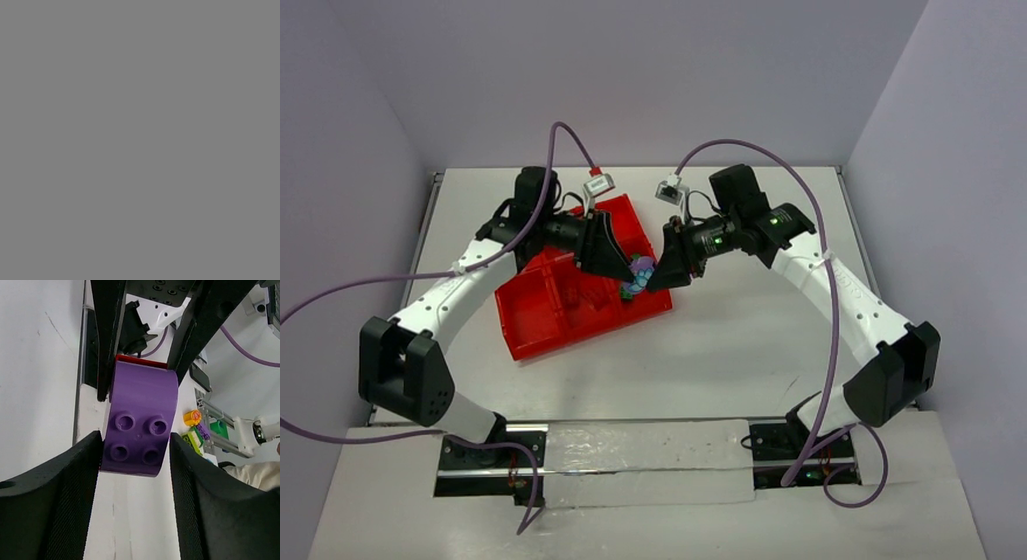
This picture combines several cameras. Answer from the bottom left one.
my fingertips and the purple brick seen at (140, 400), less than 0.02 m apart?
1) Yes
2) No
2

